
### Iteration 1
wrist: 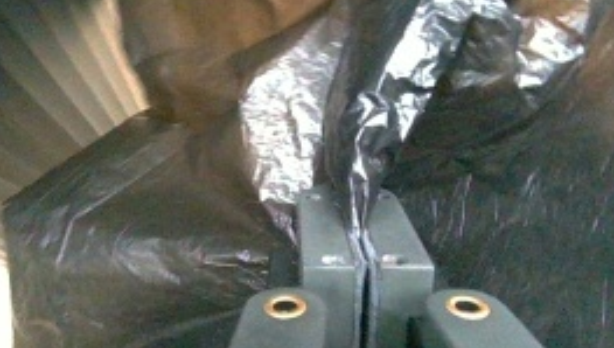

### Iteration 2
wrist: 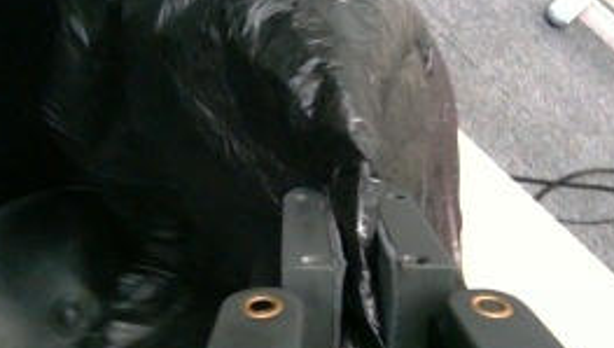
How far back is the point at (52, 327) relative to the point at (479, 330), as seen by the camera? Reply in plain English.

About 28.1 centimeters.

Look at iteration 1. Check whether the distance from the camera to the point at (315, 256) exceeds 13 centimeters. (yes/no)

no

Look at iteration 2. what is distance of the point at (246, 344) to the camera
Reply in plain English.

The depth is 6.1 centimeters.

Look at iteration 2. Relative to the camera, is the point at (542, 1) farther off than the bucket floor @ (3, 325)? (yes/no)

yes

